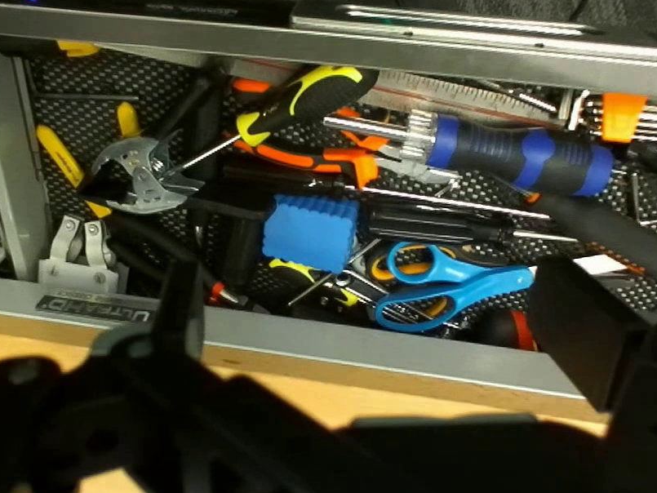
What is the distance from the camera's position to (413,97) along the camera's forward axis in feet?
1.325

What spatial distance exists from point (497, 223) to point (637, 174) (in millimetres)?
99

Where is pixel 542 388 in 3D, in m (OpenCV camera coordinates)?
(0.160, 0.107, 0.461)

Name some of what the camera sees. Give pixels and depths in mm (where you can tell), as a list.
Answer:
- open drawer (167,36): 354 mm
- ridged blue block (311,233)

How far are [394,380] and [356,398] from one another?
0.032 metres

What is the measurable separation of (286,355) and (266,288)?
0.244 feet

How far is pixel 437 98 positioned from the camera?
0.403m

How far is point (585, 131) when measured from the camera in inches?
16.09

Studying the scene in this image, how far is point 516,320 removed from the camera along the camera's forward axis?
506mm

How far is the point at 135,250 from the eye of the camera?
0.504 m

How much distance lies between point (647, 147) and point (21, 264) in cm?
48.9

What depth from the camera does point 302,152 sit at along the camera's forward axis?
0.435 m

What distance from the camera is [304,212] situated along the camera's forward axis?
1.431ft

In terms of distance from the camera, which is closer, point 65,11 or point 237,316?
point 65,11

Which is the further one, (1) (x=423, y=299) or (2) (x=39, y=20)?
(1) (x=423, y=299)

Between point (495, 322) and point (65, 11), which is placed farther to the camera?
point (495, 322)

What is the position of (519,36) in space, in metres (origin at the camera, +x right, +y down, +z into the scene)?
(0.108, -0.120, 0.355)

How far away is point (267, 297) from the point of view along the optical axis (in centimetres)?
51.6
